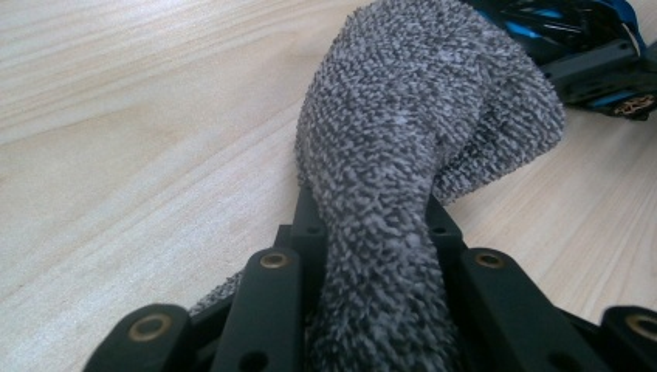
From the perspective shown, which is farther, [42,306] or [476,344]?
[42,306]

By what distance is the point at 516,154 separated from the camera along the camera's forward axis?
0.297 feet

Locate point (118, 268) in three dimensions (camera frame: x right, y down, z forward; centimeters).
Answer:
(-6.6, 2.6, 10.6)

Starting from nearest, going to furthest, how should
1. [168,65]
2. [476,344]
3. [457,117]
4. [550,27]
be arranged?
[476,344]
[457,117]
[168,65]
[550,27]

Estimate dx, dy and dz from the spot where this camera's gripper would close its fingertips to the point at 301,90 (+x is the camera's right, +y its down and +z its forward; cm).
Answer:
(-2.1, -4.9, 3.2)

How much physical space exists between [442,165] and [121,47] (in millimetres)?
130

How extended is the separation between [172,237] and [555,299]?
0.154m

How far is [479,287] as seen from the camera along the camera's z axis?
2.40 inches

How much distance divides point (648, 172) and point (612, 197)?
0.034m

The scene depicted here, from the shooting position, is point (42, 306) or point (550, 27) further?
point (550, 27)

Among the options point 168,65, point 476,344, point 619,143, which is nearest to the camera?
point 476,344

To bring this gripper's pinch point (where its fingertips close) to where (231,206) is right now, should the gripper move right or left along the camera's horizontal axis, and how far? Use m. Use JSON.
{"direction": "left", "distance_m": 0.044}

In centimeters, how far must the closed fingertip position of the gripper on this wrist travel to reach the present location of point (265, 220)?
3.4

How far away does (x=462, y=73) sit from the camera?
8.4cm

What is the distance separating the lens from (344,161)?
7.9 centimetres

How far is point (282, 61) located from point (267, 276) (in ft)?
0.361

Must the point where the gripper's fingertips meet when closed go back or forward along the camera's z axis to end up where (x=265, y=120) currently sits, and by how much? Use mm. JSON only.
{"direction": "forward", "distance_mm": 23}

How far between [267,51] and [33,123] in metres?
0.090

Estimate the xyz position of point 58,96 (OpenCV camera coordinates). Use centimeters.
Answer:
(-9.7, -3.2, 12.0)

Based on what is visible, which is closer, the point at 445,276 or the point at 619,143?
the point at 445,276

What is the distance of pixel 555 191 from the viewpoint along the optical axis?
16.2cm

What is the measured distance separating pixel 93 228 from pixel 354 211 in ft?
0.292

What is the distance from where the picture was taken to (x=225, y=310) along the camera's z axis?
6.8 cm

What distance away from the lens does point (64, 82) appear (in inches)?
4.80

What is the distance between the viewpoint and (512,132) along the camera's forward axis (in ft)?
0.292

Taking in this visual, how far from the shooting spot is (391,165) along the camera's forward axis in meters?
0.075

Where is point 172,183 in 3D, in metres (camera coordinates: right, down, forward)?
(-0.055, -0.001, 0.119)
